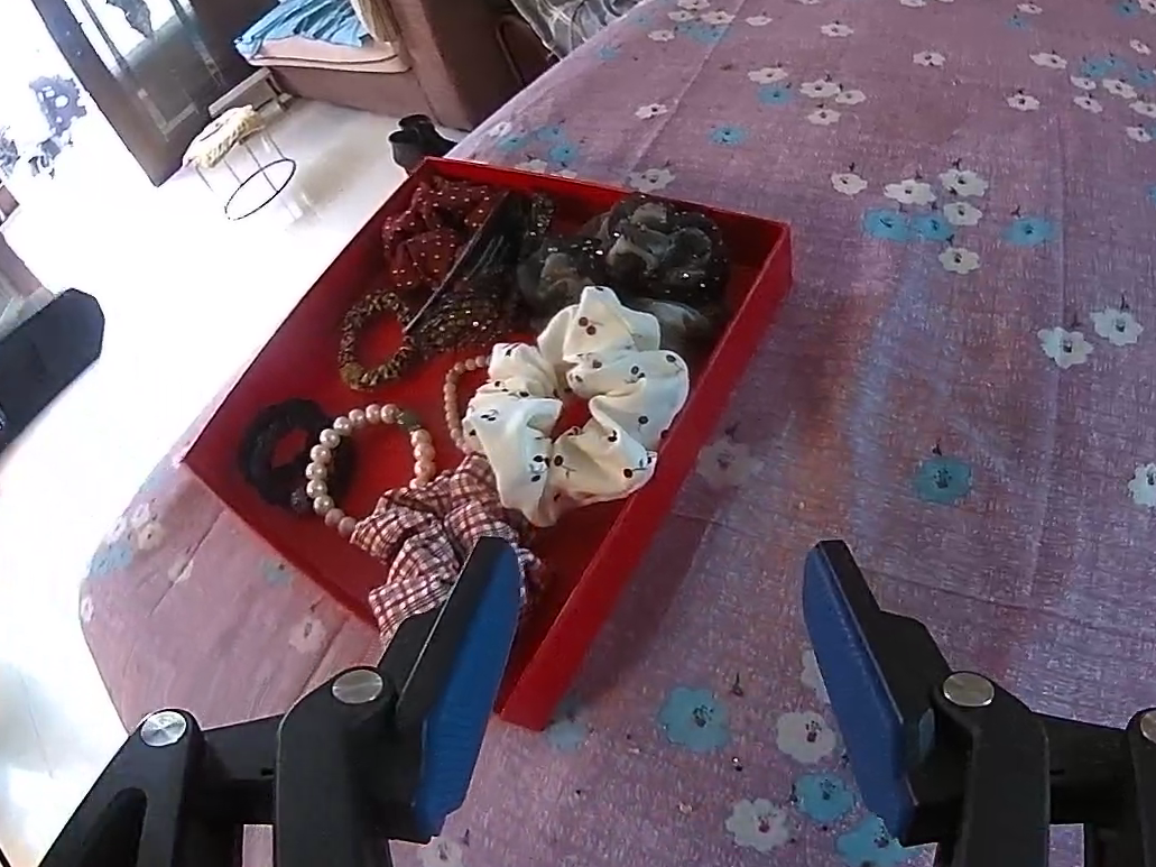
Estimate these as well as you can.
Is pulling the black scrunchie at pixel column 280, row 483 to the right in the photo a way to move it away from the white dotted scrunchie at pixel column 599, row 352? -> no
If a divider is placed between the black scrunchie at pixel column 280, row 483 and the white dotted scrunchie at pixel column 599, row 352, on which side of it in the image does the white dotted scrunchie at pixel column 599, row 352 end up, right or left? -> right
